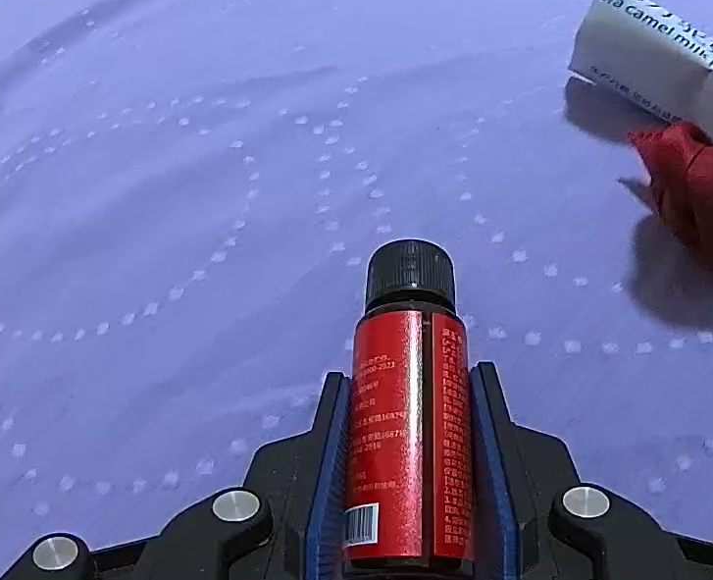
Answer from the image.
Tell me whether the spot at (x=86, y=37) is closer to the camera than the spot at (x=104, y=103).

no

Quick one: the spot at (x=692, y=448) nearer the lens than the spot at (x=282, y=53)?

yes

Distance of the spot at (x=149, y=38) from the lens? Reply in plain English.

The spot at (x=149, y=38) lies at roughly 0.230 m from the camera.

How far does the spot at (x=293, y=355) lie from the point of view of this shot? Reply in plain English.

In camera coordinates, the spot at (x=293, y=355) has a depth of 0.139 m.

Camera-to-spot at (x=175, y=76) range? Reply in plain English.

From where the picture was taken, the spot at (x=175, y=76) is about 0.210 m away.

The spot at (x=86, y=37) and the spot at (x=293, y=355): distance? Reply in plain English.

The distance from the spot at (x=86, y=37) to the spot at (x=293, y=355) is 0.196 m.

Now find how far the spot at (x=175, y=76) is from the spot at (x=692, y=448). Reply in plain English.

The Euclidean distance from the spot at (x=692, y=448) to the spot at (x=175, y=76) measures 0.206 m.

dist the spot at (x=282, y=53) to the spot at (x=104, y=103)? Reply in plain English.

The spot at (x=282, y=53) and the spot at (x=104, y=103) are 0.071 m apart.

